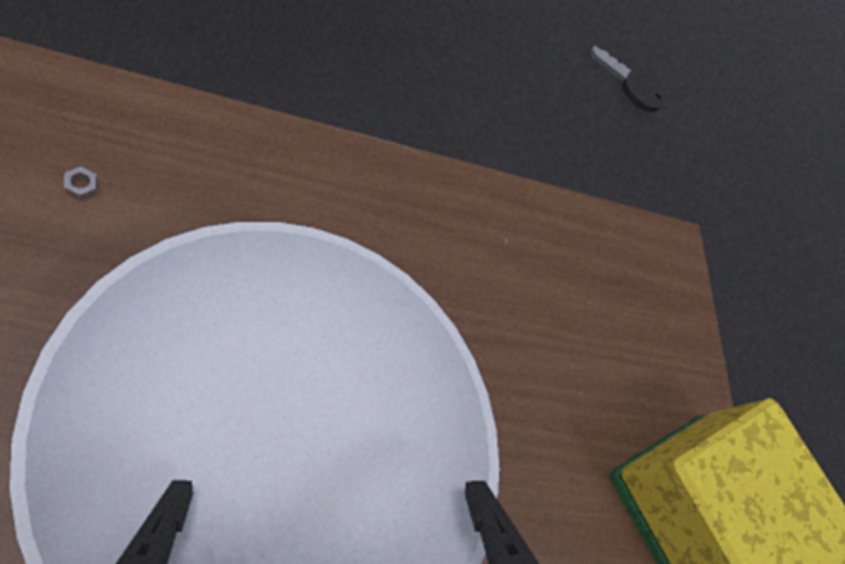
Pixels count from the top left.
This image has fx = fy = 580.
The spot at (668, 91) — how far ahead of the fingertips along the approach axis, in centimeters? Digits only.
20.7

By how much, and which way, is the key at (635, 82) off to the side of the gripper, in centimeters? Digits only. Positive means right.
16.0

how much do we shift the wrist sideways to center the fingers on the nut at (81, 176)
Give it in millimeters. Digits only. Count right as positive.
-85

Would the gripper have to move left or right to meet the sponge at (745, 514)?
right

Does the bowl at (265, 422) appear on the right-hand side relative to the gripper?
Nope.

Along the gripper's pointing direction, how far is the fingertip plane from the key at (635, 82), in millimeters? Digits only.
197

